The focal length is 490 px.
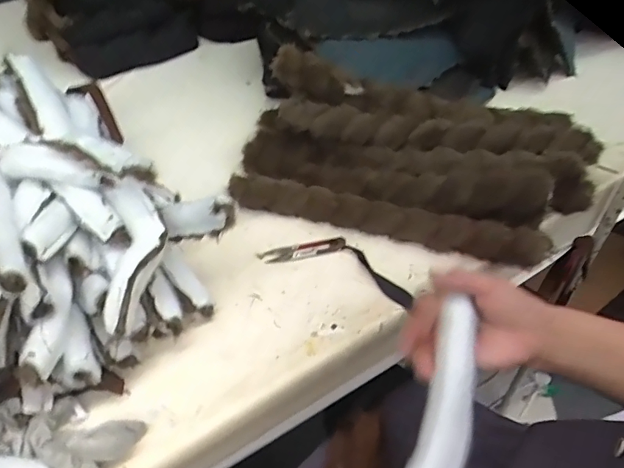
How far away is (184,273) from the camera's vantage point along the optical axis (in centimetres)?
55.2

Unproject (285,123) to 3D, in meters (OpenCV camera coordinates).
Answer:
(-0.036, -0.151, 0.663)

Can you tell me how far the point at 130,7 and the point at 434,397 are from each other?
910mm

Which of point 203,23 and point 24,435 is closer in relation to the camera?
point 24,435

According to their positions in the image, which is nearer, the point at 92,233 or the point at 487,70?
the point at 92,233

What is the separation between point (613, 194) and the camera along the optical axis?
646mm

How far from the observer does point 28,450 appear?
42.0cm

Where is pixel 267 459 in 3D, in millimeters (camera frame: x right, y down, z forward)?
(-57, 287, 620)

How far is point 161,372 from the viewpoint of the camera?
1.628 feet

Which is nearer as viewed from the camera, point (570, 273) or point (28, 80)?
point (28, 80)

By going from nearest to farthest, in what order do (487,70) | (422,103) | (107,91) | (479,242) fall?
1. (479,242)
2. (422,103)
3. (487,70)
4. (107,91)

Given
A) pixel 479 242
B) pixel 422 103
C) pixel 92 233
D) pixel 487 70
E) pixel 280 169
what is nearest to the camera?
pixel 92 233

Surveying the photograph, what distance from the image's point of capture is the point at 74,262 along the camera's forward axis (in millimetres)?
480

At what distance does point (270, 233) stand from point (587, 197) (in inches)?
15.27

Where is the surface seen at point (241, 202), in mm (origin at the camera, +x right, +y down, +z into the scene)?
(-95, -43, 653)

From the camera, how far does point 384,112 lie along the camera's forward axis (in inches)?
24.19

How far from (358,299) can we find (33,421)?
33.5 centimetres

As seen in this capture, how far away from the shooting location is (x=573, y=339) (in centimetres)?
41.5

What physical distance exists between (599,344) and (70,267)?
49.2 cm

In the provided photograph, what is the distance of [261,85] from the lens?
886 millimetres

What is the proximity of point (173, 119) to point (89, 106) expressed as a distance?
307mm

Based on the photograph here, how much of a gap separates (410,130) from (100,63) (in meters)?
0.654

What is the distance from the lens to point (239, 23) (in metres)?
0.893
